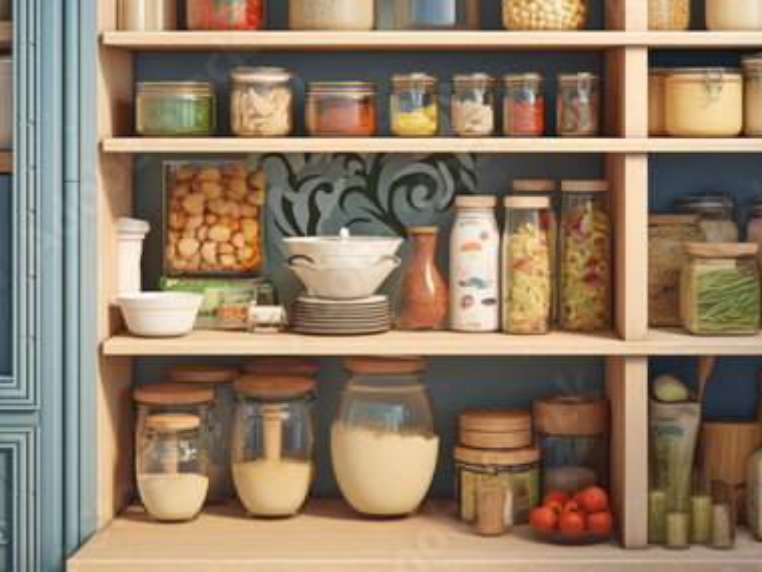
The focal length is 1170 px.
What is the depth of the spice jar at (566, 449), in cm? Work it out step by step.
Opposite edges: (570, 393), (570, 493)
Actual size ≈ 21.6 cm
Size in the image = 493 − 393 = 100 px
Depth = focal length × actual size ÷ size in the image = 1170 × 21.6 ÷ 100 = 252.7 cm
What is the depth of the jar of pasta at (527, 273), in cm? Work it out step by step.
Opposite edges: (527, 195), (527, 334)
Actual size ≈ 29.2 cm
Size in the image = 334 − 195 = 139 px
Depth = focal length × actual size ÷ size in the image = 1170 × 29.2 ÷ 139 = 245.8 cm
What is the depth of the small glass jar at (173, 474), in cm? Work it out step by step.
Opposite edges: (173, 413), (173, 522)
Actual size ≈ 22.8 cm
Size in the image = 522 − 413 = 109 px
Depth = focal length × actual size ÷ size in the image = 1170 × 22.8 ÷ 109 = 244.7 cm
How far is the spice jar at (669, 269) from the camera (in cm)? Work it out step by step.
Opposite edges: (676, 213), (676, 327)
Actual size ≈ 24.7 cm
Size in the image = 327 − 213 = 114 px
Depth = focal length × actual size ÷ size in the image = 1170 × 24.7 ÷ 114 = 253.5 cm
